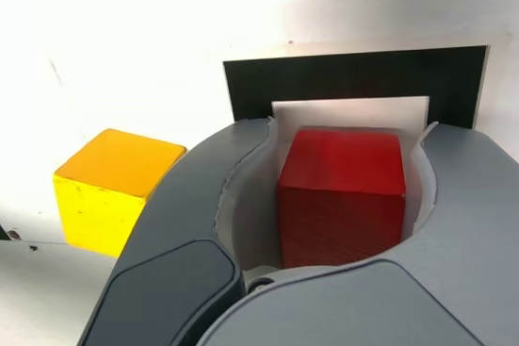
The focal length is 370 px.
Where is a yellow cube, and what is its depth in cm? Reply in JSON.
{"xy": [105, 184], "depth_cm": 14.7}
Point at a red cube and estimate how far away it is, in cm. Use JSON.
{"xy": [341, 186], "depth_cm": 11.6}
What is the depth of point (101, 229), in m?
0.157
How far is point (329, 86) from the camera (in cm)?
14.5
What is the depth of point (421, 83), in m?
0.138
